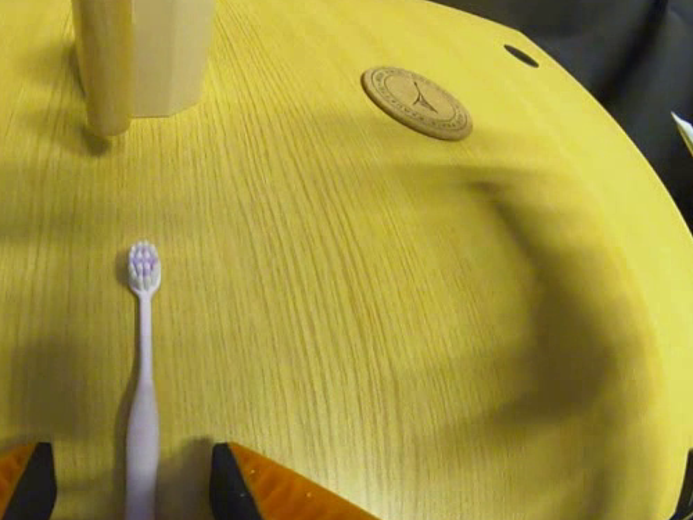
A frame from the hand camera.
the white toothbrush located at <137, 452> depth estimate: 12.3 cm
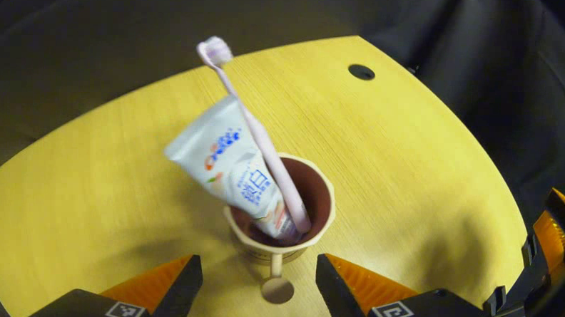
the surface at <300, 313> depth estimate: 19.7 cm
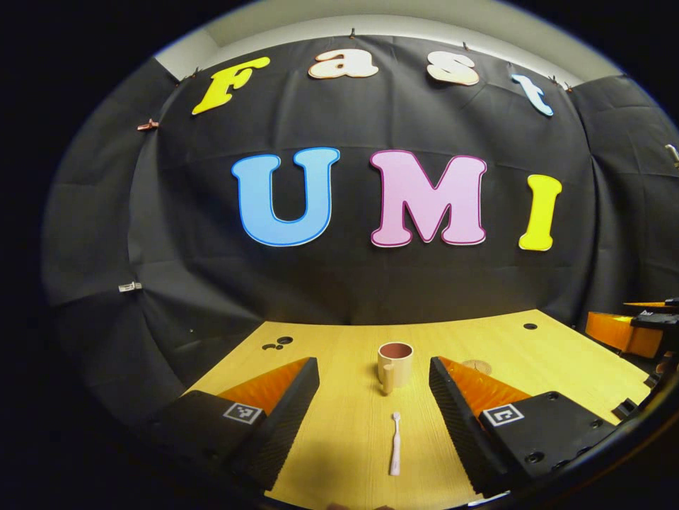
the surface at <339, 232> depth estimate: 66.4 cm
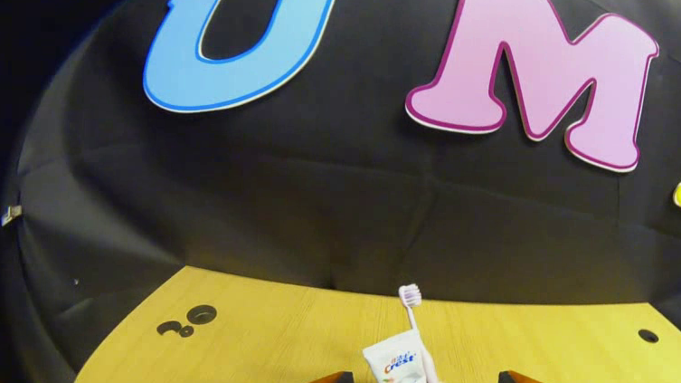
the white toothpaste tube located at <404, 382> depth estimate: 15.1 cm
